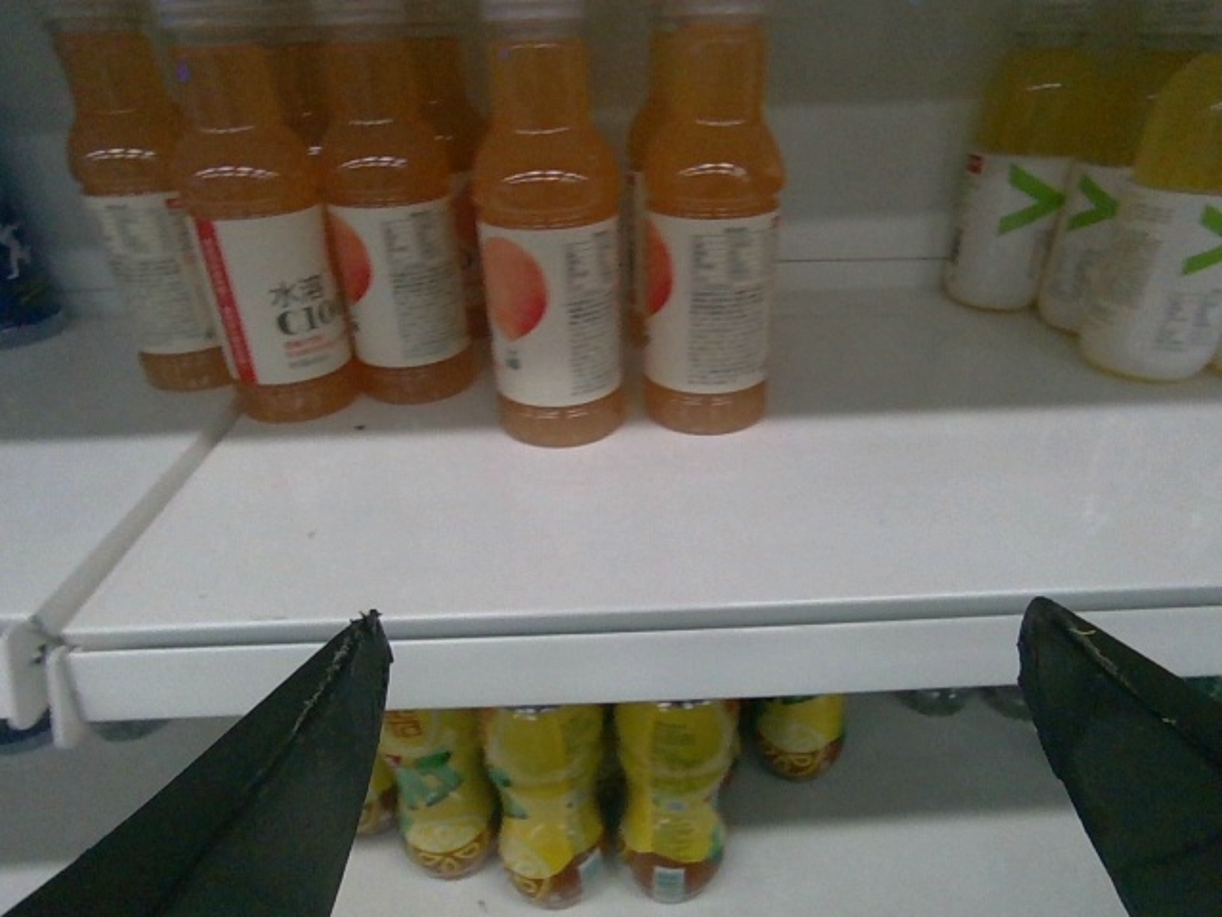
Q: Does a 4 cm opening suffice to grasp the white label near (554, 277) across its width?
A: Nope.
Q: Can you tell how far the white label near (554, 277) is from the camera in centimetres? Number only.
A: 32.7
